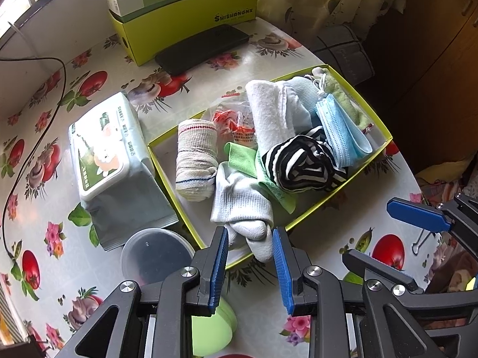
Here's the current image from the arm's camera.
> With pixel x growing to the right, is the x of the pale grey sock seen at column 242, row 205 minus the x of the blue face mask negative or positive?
negative
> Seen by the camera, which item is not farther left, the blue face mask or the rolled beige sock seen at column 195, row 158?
the blue face mask
